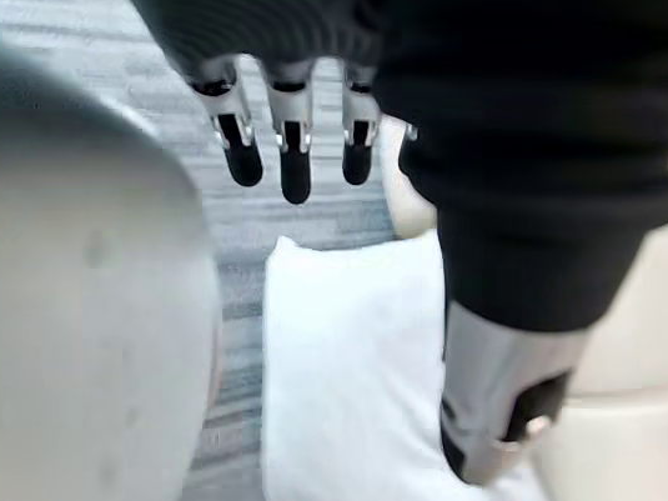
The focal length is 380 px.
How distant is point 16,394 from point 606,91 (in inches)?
5.19

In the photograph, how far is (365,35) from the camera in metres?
0.07

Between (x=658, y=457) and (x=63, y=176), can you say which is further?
(x=658, y=457)

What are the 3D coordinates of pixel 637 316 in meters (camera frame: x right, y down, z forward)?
(0.264, 0.058, 0.328)

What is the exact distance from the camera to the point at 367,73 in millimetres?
118

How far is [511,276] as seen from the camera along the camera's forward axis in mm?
63

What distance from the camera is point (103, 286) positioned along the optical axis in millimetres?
107

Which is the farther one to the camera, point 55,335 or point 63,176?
point 63,176

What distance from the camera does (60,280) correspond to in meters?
0.10

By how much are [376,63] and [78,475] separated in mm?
135

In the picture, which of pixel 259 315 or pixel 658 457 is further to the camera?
pixel 259 315

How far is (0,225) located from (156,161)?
0.288 ft

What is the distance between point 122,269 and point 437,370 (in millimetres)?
296

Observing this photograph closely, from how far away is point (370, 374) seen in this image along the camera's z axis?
16.22 inches

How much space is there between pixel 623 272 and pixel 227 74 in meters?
0.11

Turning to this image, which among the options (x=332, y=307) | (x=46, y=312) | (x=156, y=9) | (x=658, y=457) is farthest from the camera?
(x=332, y=307)

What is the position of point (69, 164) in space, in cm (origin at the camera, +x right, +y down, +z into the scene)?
(-9.6, -3.1, 13.8)

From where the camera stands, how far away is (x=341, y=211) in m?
0.65

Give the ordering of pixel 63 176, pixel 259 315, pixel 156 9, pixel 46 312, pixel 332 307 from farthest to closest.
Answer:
pixel 259 315 → pixel 332 307 → pixel 63 176 → pixel 46 312 → pixel 156 9

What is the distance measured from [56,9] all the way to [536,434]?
75.9 cm

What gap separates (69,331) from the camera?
0.329 feet

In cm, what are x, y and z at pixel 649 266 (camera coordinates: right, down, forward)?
(27.5, 1.4, 32.9)

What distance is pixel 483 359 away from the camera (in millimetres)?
73
